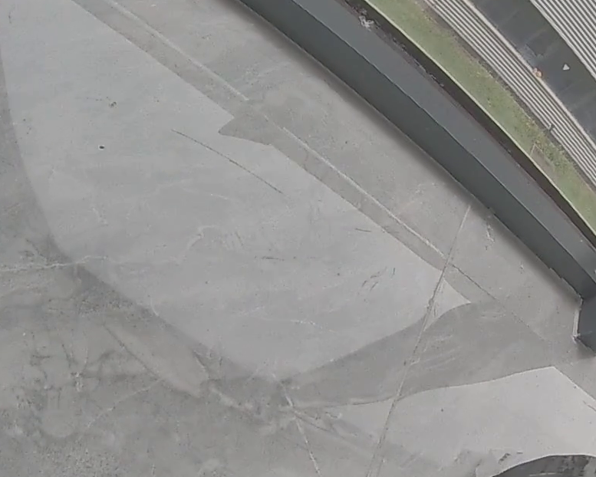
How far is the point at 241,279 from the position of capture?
1.188 ft

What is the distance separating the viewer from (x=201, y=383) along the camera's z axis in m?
0.315

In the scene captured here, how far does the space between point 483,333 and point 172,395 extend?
34.1cm

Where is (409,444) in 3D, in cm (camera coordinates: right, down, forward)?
(9.8, 19.9, 34.2)

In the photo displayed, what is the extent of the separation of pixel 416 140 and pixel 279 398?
358mm

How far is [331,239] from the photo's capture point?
0.409m

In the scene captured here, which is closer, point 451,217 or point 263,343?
point 263,343

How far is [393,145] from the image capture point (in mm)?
494

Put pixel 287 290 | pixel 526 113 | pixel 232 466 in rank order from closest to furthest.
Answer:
pixel 232 466 → pixel 287 290 → pixel 526 113

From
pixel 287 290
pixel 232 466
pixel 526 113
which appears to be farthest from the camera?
pixel 526 113

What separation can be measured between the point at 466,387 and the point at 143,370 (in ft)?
1.053

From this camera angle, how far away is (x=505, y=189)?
48.4cm

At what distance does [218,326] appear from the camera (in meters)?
0.339

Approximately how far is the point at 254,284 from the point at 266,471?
15.7cm

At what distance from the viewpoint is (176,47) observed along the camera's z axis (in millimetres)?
437

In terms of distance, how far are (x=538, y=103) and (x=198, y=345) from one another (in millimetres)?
494

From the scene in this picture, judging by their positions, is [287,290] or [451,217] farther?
[451,217]

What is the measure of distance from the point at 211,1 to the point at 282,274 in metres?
0.347

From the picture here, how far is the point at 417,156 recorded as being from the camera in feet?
1.651

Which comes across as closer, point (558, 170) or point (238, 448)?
point (238, 448)

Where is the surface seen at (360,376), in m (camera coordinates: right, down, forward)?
(0.054, 0.128, 0.359)

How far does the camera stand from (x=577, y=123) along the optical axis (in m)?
0.449

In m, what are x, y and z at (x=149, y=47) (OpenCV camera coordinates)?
(-0.163, -0.199, 0.427)
